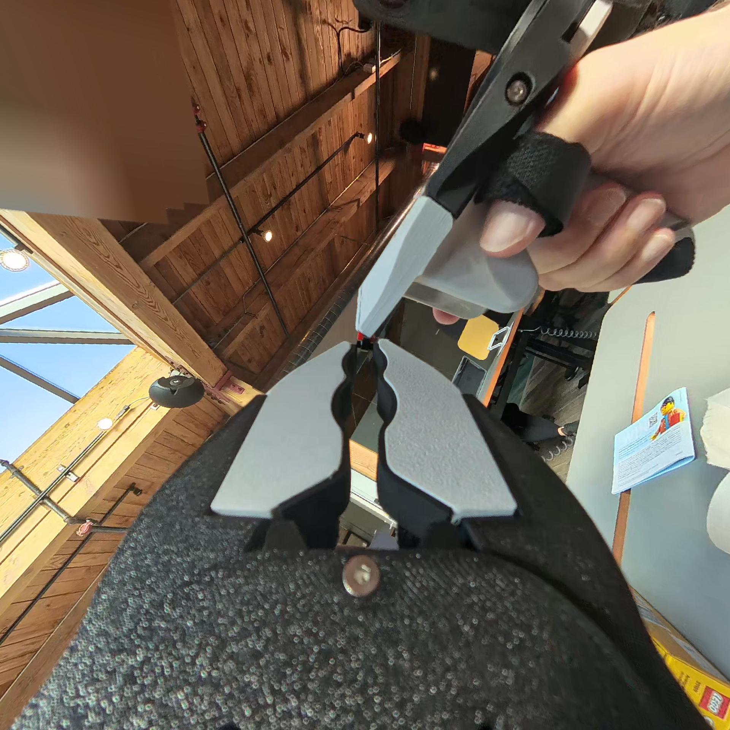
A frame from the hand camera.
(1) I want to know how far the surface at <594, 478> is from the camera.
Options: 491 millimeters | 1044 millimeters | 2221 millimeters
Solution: 491 millimeters
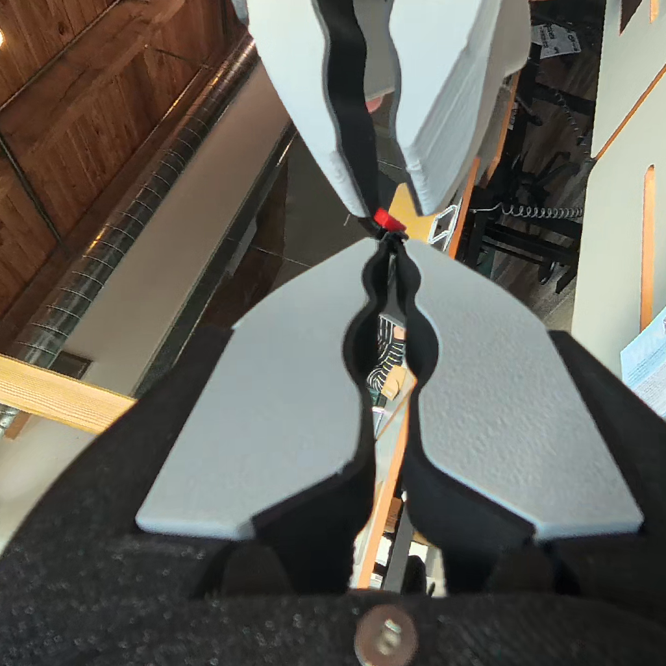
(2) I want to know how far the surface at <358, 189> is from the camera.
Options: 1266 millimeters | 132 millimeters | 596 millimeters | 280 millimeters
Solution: 132 millimeters
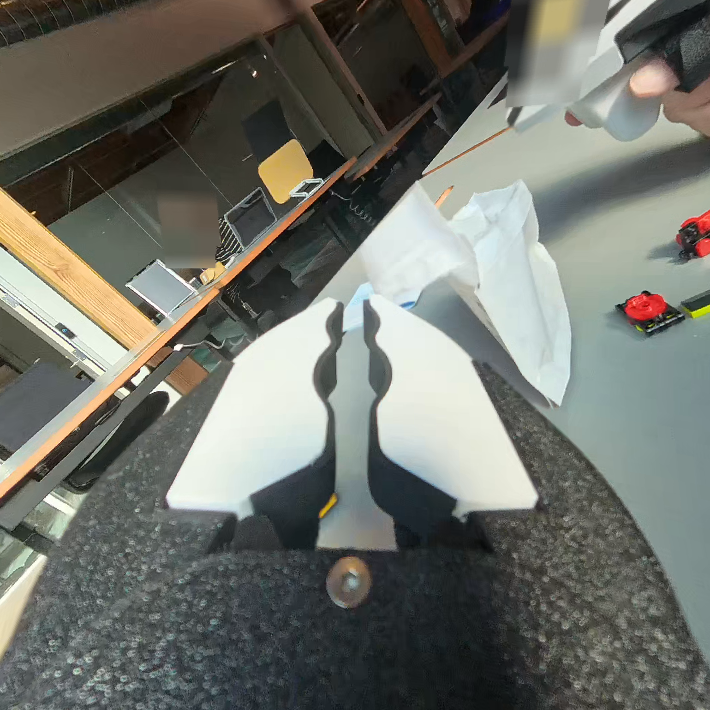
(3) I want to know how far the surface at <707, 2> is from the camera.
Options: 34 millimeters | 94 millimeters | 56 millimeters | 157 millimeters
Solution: 157 millimeters
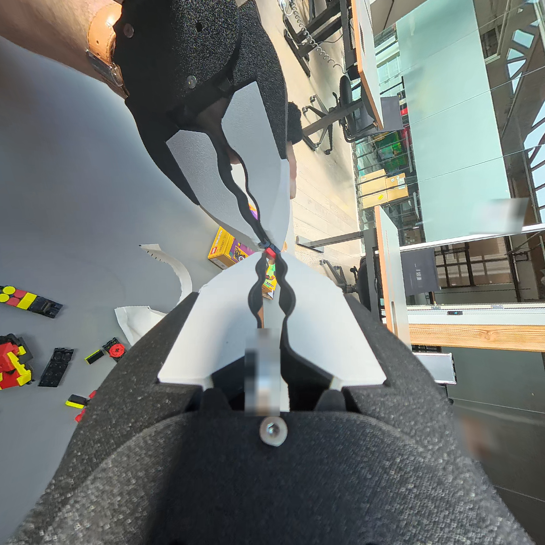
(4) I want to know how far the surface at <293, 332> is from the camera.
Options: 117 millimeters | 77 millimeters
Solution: 77 millimeters
